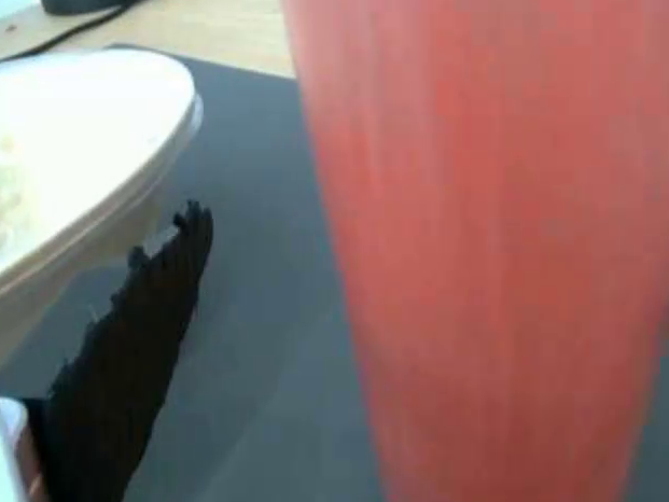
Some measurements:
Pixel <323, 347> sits 0.202 m from the camera.
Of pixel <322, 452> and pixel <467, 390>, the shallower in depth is pixel <467, 390>.
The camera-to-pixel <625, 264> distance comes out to 0.068 m.
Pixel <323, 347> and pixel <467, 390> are 0.122 m apart.
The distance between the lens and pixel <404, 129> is 0.065 m.
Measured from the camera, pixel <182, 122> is 0.195 m away.
